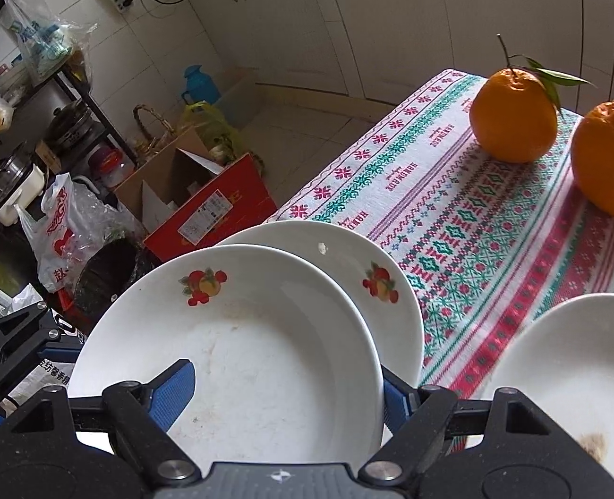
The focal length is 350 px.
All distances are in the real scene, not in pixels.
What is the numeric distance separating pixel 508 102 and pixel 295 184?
102.7 centimetres

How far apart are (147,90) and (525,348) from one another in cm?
172.1

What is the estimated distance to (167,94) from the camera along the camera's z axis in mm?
1487

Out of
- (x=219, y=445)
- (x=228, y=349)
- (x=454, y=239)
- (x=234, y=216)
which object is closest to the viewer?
(x=219, y=445)

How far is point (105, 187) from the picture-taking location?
1.24 meters

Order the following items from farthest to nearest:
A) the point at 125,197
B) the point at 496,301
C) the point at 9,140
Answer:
1. the point at 9,140
2. the point at 125,197
3. the point at 496,301

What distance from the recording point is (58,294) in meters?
1.00

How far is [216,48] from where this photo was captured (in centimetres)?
153.8

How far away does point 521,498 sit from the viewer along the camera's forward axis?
4.1cm

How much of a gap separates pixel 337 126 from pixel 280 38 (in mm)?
440

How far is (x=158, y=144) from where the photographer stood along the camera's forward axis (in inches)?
48.71

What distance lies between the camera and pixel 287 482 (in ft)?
0.16

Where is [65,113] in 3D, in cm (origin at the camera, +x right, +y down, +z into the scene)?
(-92.7, -57.2, 107.5)

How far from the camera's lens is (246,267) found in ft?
0.57

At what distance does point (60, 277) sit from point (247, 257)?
115.6 centimetres

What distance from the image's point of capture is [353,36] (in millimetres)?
1023

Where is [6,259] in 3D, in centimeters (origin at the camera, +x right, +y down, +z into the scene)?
(-109.9, 0.1, 94.6)

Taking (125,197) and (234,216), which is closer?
(234,216)

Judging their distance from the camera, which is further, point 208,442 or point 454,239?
point 454,239

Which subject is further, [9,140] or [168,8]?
[168,8]

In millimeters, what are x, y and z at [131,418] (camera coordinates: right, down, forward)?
(-40, 38, 66)

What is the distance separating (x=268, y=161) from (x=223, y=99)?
431 millimetres

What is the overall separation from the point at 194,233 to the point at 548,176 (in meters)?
0.70
